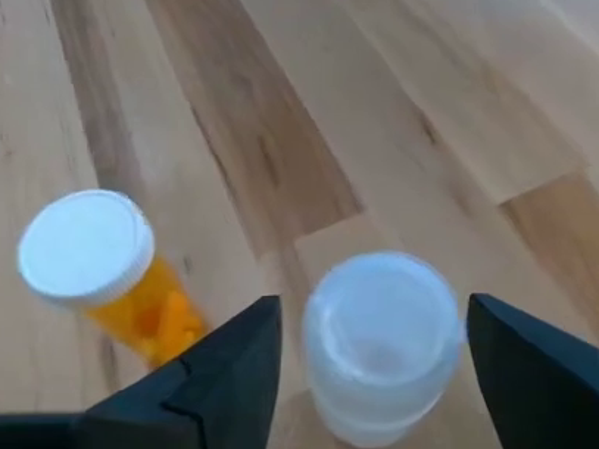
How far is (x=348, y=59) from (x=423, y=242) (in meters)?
0.099

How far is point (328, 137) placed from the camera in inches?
7.69

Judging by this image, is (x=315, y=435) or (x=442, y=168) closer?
(x=315, y=435)

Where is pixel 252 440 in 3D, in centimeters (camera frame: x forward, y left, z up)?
(8.0, 0.8, -3.6)

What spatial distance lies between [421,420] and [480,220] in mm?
75

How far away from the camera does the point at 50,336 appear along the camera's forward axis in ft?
0.525

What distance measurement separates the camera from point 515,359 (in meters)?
0.081

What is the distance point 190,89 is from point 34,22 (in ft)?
0.321

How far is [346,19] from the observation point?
0.233m

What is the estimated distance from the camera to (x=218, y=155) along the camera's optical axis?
19.5 centimetres

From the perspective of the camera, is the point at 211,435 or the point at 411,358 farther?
the point at 411,358

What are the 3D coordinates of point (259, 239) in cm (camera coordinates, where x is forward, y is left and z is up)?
(17.3, 1.4, -0.5)

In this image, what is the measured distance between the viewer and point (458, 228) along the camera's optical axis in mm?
169

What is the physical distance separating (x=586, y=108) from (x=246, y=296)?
0.162 m

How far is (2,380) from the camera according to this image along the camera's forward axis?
0.154 meters

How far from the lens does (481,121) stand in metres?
0.194

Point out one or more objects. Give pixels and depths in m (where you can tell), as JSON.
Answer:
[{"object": "orange bottle", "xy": [121, 278], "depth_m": 0.102}, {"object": "clear medicine bottle", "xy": [380, 345]}]

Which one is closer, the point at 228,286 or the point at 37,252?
the point at 37,252
